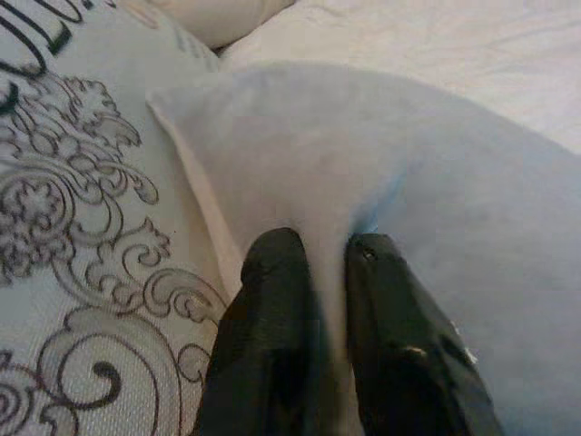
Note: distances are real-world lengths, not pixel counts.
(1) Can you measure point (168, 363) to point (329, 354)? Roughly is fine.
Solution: 7 cm
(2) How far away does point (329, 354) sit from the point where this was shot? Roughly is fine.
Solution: 8 cm
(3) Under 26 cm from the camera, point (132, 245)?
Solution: Yes
